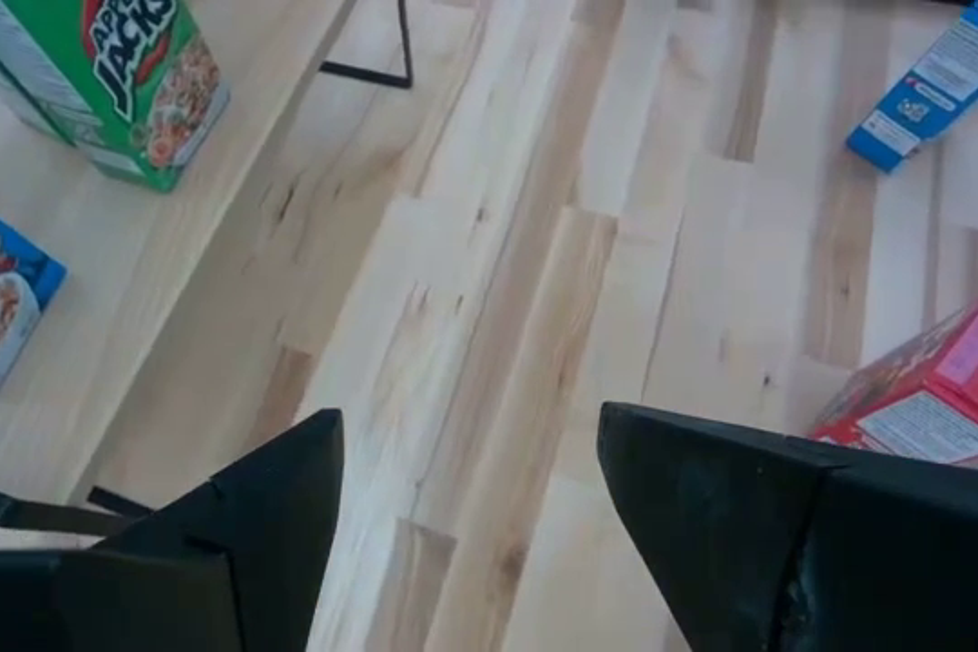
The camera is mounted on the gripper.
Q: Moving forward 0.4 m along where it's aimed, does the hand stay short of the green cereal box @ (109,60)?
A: no
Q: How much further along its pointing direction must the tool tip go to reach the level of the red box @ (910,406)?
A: roughly 16 cm
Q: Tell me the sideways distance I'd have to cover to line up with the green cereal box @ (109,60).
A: 14 cm left
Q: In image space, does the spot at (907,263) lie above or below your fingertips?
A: above
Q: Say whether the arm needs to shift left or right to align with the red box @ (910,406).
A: right
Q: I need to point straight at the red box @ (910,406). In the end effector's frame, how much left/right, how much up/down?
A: 23 cm right and 8 cm down
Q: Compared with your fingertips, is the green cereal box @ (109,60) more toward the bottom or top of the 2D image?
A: top
